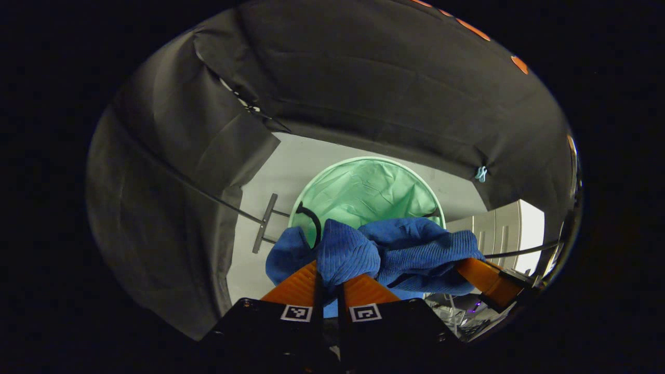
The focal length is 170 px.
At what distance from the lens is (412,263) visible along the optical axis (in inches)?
5.27

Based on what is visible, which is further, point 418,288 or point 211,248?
point 211,248

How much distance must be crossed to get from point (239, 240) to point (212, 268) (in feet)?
0.829

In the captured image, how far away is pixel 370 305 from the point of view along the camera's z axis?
7.1 cm

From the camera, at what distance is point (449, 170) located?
900mm

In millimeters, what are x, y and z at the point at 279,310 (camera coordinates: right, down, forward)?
(-28, 73, 63)

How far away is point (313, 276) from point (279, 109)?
0.835 meters

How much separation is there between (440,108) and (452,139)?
245mm

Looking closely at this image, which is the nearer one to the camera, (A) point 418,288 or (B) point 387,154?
(A) point 418,288

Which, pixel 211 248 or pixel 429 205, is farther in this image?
pixel 211 248

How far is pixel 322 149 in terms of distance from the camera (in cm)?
88.0

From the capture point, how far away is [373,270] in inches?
4.76

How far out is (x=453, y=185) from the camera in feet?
2.927

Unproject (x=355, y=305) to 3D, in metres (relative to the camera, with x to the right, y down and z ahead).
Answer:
(0.014, 0.078, 0.077)

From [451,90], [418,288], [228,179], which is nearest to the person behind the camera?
[418,288]

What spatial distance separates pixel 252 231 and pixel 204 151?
18.85 inches

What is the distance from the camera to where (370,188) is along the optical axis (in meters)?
0.522

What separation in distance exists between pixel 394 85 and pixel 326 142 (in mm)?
522

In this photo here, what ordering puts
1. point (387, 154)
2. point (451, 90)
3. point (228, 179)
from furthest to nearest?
point (387, 154) → point (228, 179) → point (451, 90)

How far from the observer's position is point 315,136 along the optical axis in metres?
0.878

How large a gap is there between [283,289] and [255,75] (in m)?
0.801

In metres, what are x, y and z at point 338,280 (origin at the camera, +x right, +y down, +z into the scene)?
(0.005, 0.077, 0.109)

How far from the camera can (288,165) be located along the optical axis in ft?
2.761
